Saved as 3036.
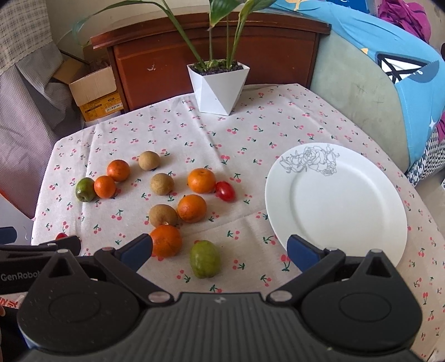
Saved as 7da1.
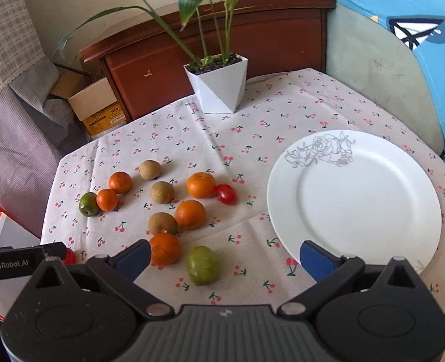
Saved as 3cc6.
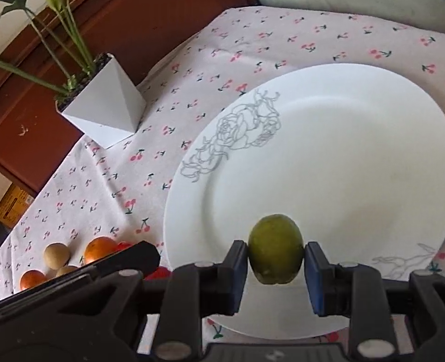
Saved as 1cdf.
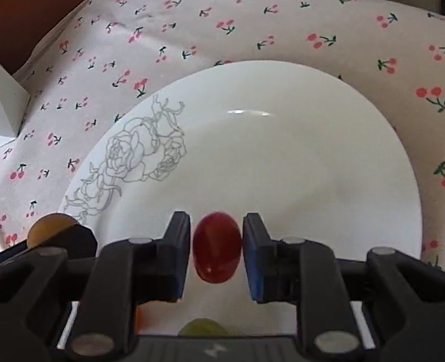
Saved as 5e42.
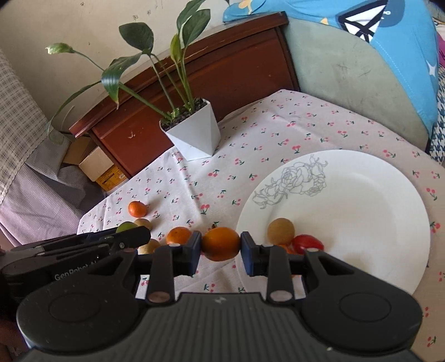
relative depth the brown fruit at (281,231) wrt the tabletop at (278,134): -14.2 centimeters
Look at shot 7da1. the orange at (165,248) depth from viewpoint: 19.9 centimeters
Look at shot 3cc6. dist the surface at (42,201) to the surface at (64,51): 20.5 centimeters
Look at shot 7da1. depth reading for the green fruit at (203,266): 18.5 centimeters
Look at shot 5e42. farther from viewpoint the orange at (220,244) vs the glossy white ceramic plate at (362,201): the glossy white ceramic plate
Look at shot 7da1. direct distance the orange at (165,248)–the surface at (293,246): 11.5 centimeters
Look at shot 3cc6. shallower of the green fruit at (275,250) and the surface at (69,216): the green fruit at (275,250)
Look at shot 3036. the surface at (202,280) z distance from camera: 18.3 centimeters
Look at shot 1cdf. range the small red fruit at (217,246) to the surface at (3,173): 27.5 centimeters
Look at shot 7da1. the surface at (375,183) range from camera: 22.1 centimeters
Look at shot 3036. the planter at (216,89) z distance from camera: 30.7 centimeters
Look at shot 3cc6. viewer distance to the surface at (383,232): 17.0 centimeters
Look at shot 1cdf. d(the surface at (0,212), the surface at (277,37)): 25.4 centimeters
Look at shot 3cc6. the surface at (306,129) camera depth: 24.5 centimeters
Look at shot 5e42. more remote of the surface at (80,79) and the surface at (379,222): the surface at (80,79)
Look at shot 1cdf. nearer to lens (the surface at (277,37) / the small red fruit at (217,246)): the small red fruit at (217,246)
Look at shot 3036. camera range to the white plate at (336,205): 22.5 centimeters
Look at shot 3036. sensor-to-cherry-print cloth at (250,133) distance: 31.8 centimeters
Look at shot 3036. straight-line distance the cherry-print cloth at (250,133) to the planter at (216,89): 9.0 centimeters
